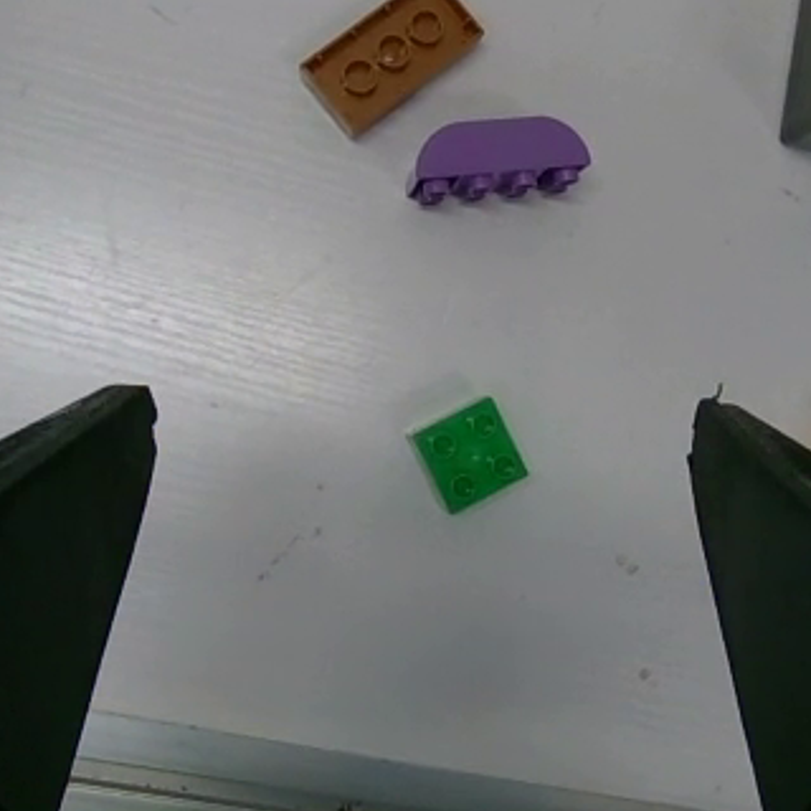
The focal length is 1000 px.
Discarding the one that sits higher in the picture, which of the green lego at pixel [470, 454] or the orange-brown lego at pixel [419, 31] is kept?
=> the green lego
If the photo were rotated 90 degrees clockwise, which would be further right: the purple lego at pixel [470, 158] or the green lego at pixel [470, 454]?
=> the purple lego
